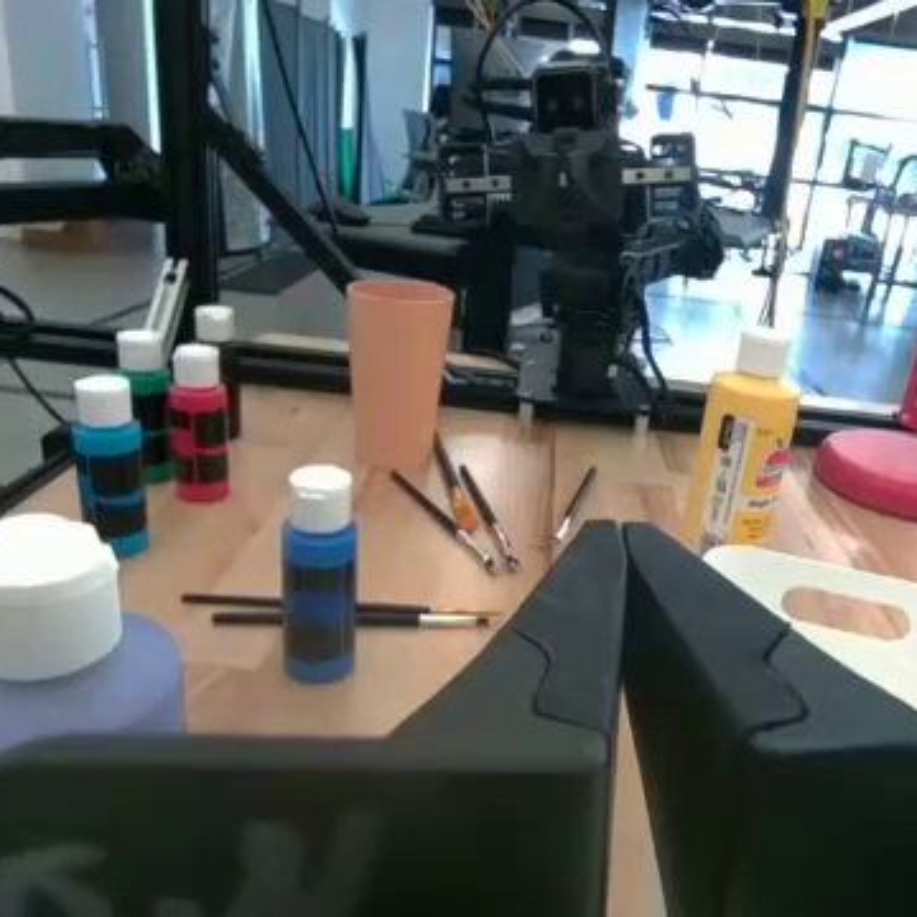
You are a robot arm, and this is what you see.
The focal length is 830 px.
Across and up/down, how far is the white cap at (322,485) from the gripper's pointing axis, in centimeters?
10.9 cm to the left, then 7.7 cm down
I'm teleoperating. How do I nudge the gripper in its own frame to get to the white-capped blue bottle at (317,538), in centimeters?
11.3 cm to the left, then 10.0 cm down, then 22.7 cm forward
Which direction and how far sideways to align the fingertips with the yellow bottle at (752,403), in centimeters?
9.3 cm to the right
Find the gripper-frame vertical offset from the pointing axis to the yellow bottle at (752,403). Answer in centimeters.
6.6 cm down
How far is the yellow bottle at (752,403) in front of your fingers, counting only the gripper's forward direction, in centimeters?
approximately 31.7 cm
